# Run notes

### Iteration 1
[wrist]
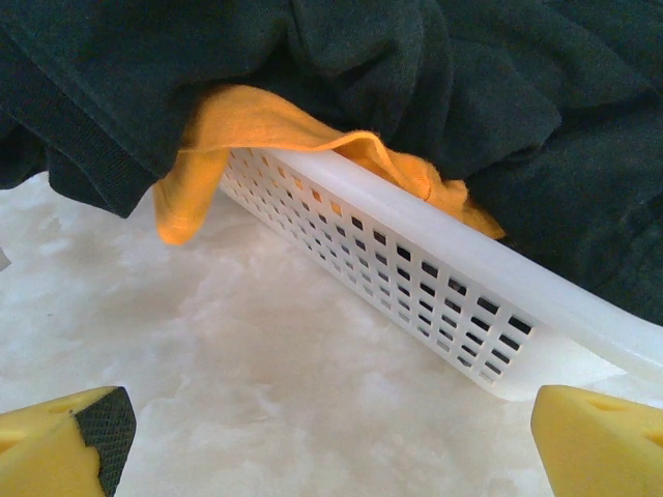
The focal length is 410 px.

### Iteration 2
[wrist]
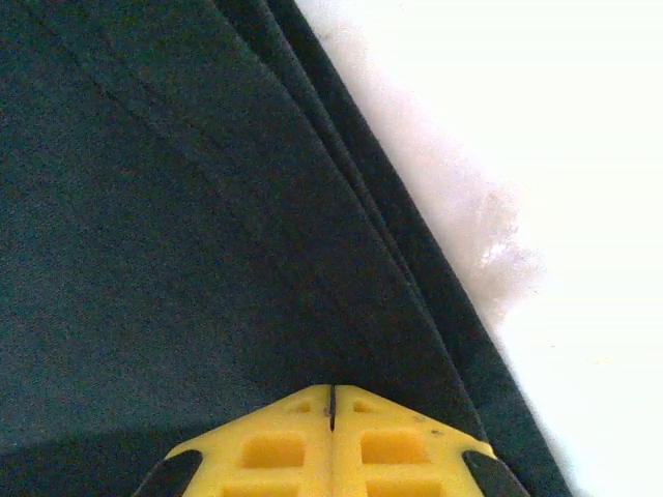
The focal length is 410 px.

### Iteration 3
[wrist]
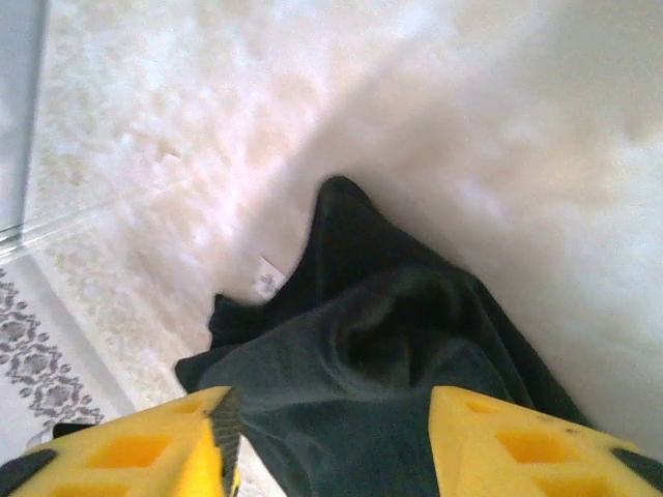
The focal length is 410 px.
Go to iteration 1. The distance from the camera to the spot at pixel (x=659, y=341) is 8.3 cm.
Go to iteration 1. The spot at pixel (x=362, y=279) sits 19.0 cm from the camera.
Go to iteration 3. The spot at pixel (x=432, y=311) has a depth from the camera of 14.9 cm.
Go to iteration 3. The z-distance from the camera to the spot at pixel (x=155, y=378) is 47.7 cm.
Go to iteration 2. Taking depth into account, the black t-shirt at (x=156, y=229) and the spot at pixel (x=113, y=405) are 5.1 cm apart.
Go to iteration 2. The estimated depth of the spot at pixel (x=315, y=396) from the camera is 8.4 cm.
